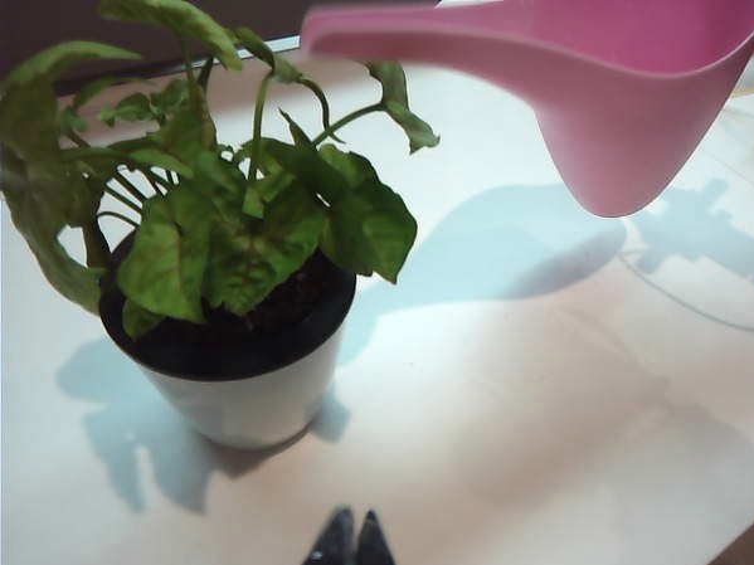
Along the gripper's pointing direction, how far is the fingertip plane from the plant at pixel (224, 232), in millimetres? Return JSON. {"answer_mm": 145}
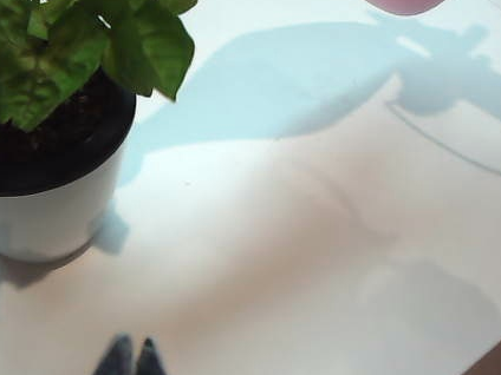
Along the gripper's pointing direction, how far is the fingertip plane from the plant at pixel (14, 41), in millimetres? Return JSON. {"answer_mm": 149}
